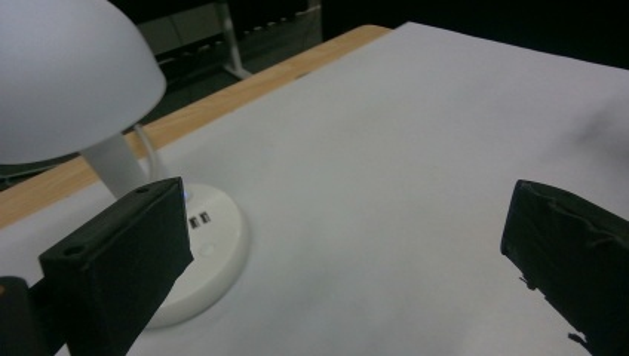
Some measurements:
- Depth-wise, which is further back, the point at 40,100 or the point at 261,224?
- That's the point at 261,224.
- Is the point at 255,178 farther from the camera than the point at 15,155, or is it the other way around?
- I think the point at 255,178.
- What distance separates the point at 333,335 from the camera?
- The point at 333,335 sits about 8.3 in away.
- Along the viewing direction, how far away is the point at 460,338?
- Looks like 8.1 in.
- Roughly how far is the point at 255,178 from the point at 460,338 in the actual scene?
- I'd say 8.6 in.
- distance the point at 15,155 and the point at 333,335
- Somewhere around 7.6 in.
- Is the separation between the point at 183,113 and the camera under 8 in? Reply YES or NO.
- NO.
